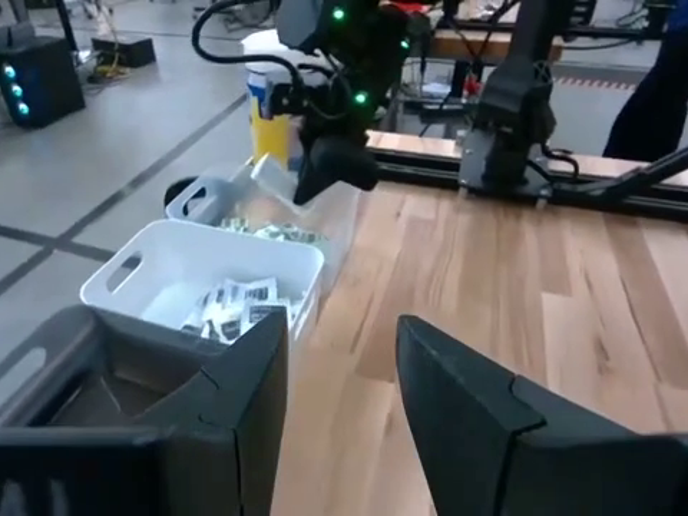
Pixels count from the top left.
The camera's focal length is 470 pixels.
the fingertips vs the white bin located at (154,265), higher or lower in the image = lower
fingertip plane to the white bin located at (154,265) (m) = 0.368
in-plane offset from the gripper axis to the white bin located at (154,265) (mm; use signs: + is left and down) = [+175, +118]
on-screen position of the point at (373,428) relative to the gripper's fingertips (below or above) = below
